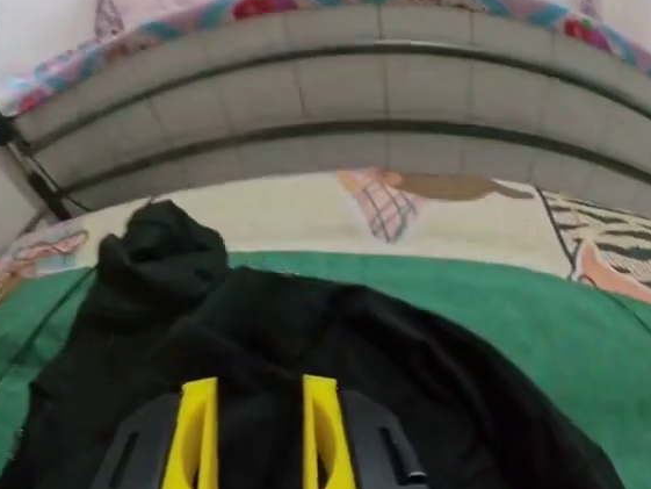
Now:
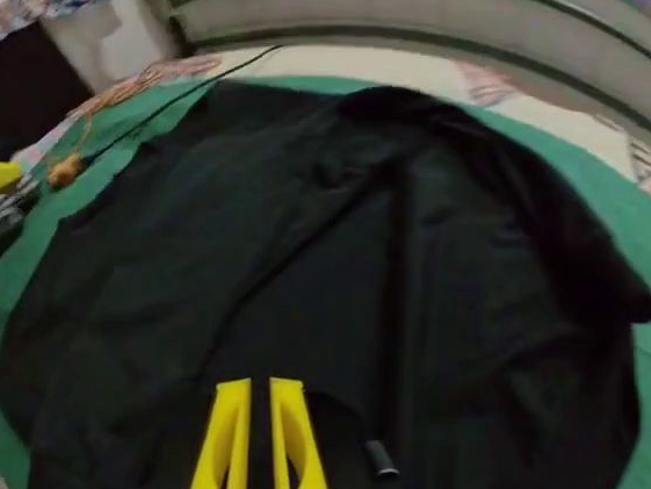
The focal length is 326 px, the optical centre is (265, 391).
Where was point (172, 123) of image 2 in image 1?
[57, 345]
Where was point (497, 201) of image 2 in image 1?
[451, 419]
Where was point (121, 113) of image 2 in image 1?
[1, 322]
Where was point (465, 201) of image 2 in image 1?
[419, 437]
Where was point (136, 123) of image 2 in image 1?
[18, 346]
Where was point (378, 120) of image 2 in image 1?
[291, 335]
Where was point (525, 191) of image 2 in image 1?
[480, 399]
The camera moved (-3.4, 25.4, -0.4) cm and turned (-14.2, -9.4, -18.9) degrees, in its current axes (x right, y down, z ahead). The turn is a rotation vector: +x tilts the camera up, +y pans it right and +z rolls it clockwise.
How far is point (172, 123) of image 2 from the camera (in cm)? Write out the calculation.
In image 1: (57, 345)
Lens distortion: too large to triangulate
Depth: about 56.7 cm
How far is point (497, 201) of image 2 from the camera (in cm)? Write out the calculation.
In image 1: (451, 419)
Lens distortion: too large to triangulate
Depth: about 29.4 cm
